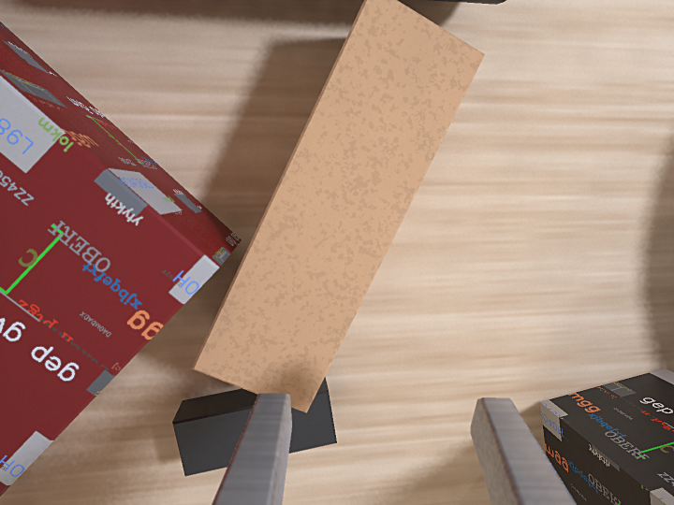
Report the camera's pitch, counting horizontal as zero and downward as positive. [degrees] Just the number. 79
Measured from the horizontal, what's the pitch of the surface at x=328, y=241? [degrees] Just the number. 0
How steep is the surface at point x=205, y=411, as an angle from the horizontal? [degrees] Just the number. 89
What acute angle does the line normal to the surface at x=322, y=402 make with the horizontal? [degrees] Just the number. 90
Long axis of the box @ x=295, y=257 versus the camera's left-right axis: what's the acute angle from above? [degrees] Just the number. 64
